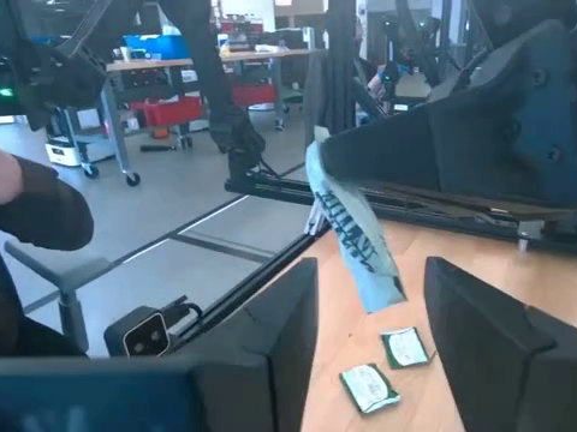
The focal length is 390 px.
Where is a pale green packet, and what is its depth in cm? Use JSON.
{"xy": [364, 382], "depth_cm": 35.4}
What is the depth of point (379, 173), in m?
0.124
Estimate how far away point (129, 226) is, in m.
2.393
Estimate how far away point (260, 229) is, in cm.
235.2
